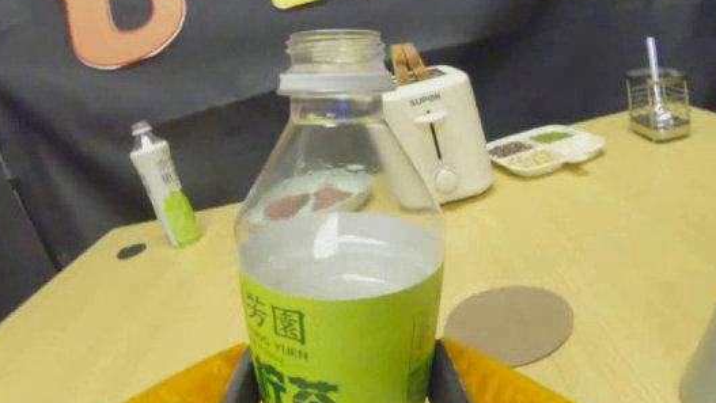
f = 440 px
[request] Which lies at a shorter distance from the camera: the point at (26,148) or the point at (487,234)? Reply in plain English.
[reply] Checking the point at (26,148) against the point at (487,234), the one with less depth is the point at (487,234).
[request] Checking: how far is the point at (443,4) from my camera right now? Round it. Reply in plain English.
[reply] The photo places the point at (443,4) at a depth of 30 inches.
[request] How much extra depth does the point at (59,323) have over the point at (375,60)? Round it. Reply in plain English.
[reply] Behind the point at (375,60), at a greater camera distance, sits the point at (59,323), by 13 inches.
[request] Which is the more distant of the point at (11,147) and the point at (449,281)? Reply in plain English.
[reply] Between the point at (449,281) and the point at (11,147), the one that lies farther from the camera is the point at (11,147).
